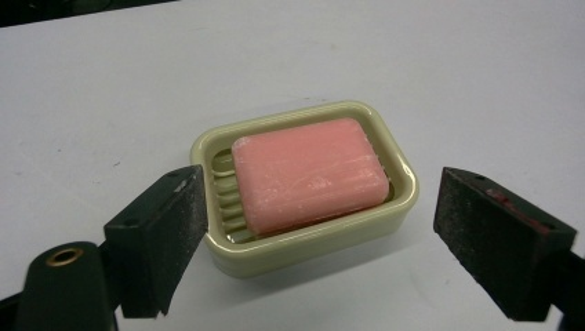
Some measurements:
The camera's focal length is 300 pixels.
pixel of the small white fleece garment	small white fleece garment not visible
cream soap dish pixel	column 396, row 157
